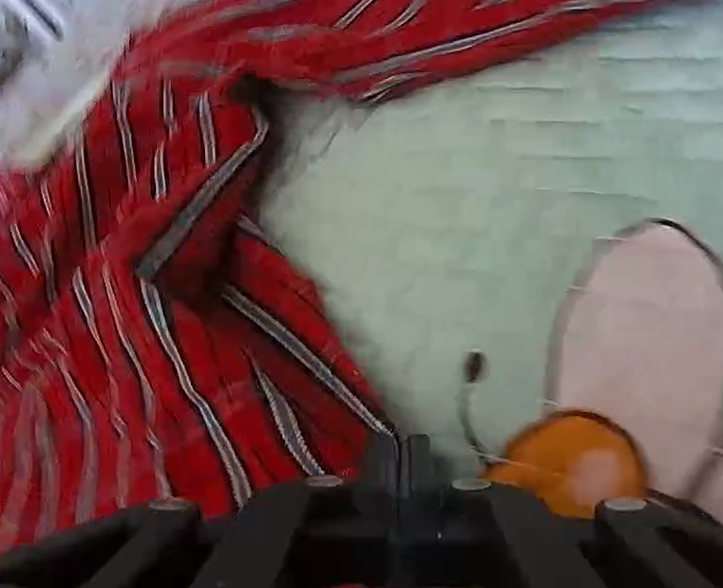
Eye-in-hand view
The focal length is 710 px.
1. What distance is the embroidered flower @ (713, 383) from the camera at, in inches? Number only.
4.6
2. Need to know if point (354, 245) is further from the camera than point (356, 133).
No.
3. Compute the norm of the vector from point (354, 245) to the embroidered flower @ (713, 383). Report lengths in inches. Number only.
4.6
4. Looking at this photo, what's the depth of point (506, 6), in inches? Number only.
8.8
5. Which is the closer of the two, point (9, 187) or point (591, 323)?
point (591, 323)
